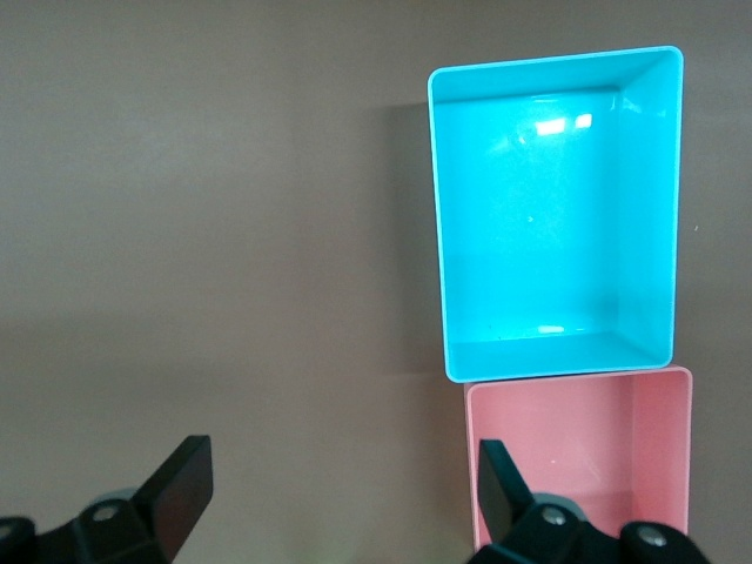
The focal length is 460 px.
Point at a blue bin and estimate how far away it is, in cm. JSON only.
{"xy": [557, 147], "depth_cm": 54.0}
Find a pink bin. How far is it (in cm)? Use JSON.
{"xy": [599, 441], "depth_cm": 60.5}
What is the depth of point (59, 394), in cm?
62.0
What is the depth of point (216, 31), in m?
0.53
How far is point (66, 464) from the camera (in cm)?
64.0
